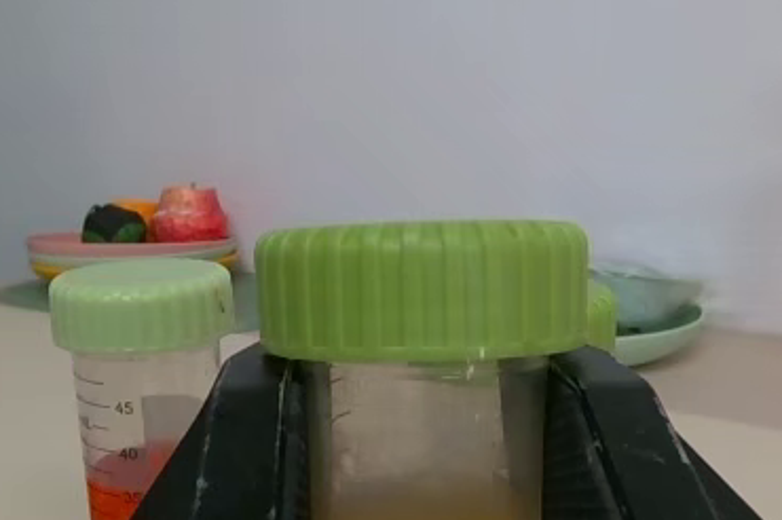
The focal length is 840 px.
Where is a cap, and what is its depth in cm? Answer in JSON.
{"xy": [389, 290], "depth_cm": 7.4}
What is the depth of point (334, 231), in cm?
7.7
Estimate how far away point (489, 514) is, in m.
0.085
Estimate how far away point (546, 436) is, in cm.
8.7
